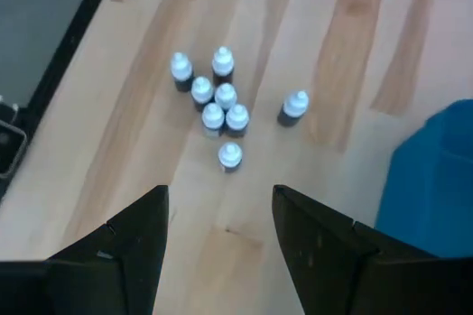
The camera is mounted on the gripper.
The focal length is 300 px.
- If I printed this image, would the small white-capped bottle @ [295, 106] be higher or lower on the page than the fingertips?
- higher
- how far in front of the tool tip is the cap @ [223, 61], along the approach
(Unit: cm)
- 15.1 centimetres
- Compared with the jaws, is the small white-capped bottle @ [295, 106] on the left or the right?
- right
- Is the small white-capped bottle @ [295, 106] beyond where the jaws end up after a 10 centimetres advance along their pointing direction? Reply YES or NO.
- YES
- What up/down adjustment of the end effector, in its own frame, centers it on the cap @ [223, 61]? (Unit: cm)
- 4.1 centimetres up
